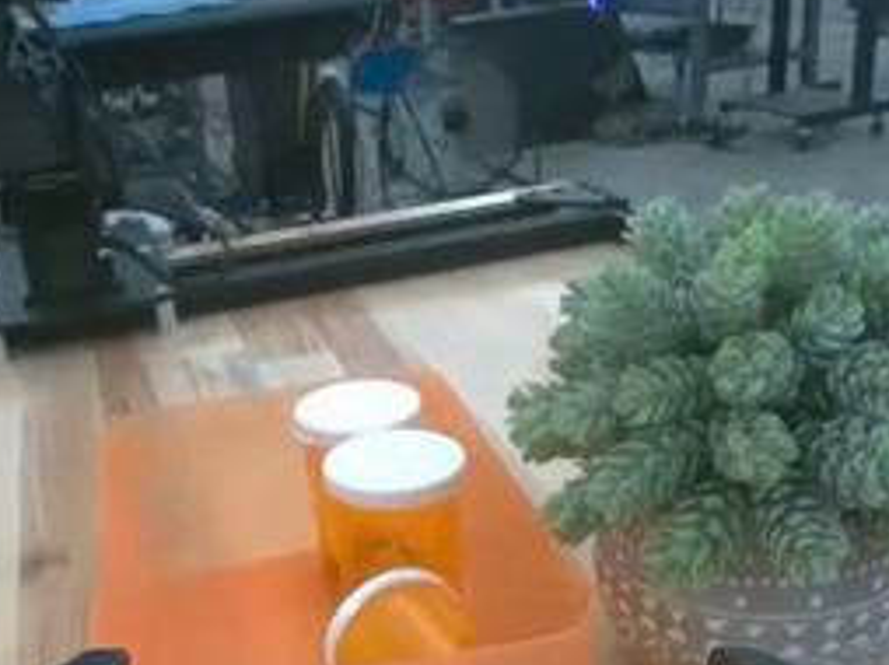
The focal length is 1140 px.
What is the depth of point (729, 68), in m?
3.661
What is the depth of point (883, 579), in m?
0.298
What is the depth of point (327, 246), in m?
0.793
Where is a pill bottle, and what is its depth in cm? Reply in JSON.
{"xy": [397, 624], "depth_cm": 32.1}
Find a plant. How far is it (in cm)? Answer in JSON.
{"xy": [810, 369], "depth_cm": 28.9}
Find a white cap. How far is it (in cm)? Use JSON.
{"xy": [351, 407], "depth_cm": 39.5}
